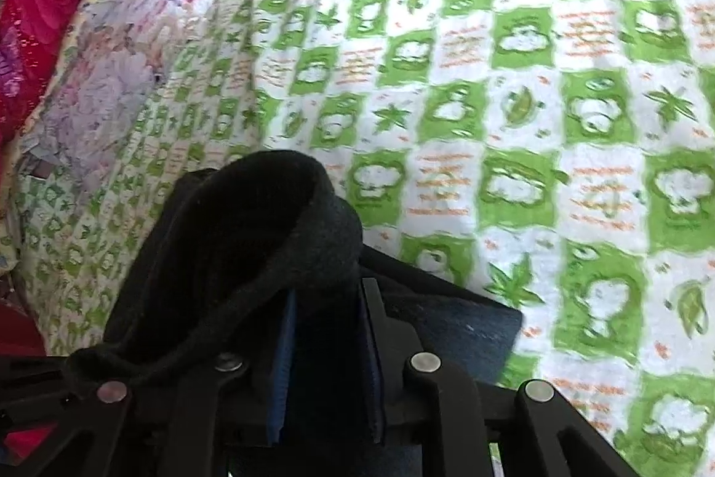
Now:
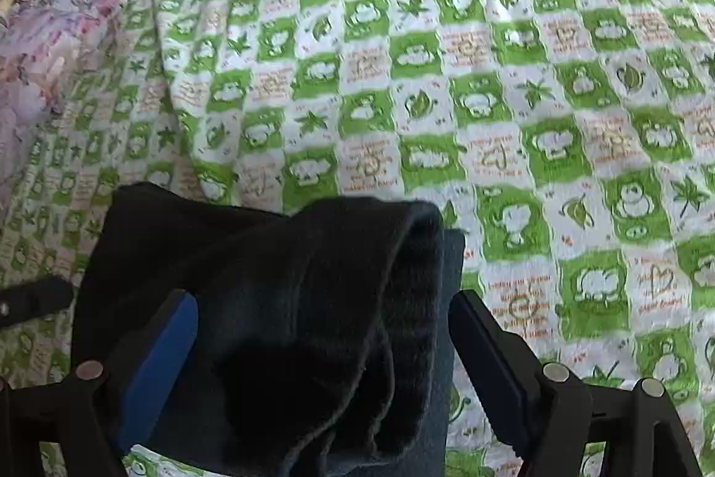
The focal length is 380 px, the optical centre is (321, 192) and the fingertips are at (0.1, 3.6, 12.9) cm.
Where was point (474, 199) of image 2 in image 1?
[558, 259]
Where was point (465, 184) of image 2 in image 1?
[552, 236]
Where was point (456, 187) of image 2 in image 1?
[540, 237]
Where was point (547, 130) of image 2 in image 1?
[680, 167]
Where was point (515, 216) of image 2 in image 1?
[605, 297]
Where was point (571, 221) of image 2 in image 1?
[677, 319]
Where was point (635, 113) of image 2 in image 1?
out of view
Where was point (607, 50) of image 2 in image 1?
out of view
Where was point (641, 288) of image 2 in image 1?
out of view
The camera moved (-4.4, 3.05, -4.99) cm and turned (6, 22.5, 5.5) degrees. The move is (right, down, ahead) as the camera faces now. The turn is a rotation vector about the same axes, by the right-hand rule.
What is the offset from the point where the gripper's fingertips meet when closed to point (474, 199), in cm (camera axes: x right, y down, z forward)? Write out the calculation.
Match in image 1: (558, 259)
Lens distortion: too large to triangulate
Depth by eye ≈ 20.1 cm
Right of the camera ≈ 8.6 cm
Down from the camera ≈ 0.4 cm
From the fingertips = (right, down, depth) - fingertips = (8.6, 0.4, 20.1) - (0.1, 3.6, 12.9) = (8.5, -3.2, 7.2) cm
Is that point where the fingertips would close? no
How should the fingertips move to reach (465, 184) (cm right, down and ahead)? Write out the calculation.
Match in image 1: (552, 236)
Lens distortion: too large to triangulate
Depth by eye ≈ 20.5 cm
Right of the camera ≈ 8.2 cm
Down from the camera ≈ -0.4 cm
From the fingertips = (right, down, depth) - fingertips = (8.2, -0.4, 20.5) - (0.1, 3.6, 12.9) = (8.1, -4.0, 7.6) cm
Is that point where the fingertips would close? no
